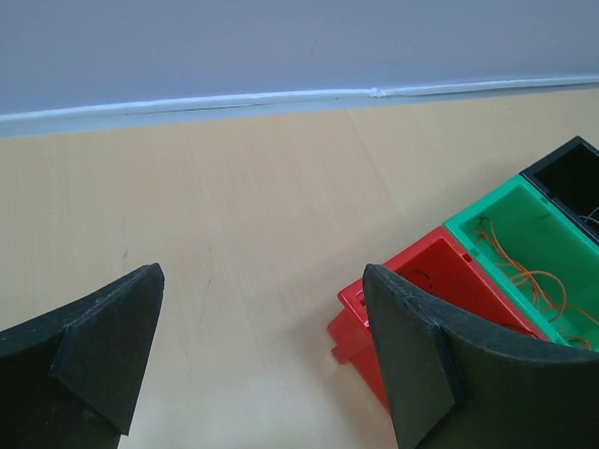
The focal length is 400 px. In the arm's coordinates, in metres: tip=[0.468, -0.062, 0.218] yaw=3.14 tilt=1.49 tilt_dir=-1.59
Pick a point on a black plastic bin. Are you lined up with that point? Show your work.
Black plastic bin: pixel (566, 174)
Where the gripper would land if lowered vertically: (231, 389)
Offset right in the image ≈ 0.355 m
Offset up in the image ≈ 0.222 m
Image right, in the arm's axes = (cos(yaw), sin(yaw)) = (cos(3.14), sin(3.14)) = (-1.000, 0.002)
Image up, in the arm's axes = (-sin(yaw), cos(yaw)) = (-0.002, -1.000)
Move = offset right × image right + offset up × image up = 0.355 × (-1.000, 0.002) + 0.222 × (-0.002, -1.000) = (-0.355, -0.221) m
Goal = tip + move = (0.468, -0.062) + (-0.355, -0.221) = (0.113, -0.283) m
Length of the move = √((-0.355)² + (-0.221)²) = 0.418 m
Lined up (within 0.02 m)? 0.418 ≥ 0.02, so no
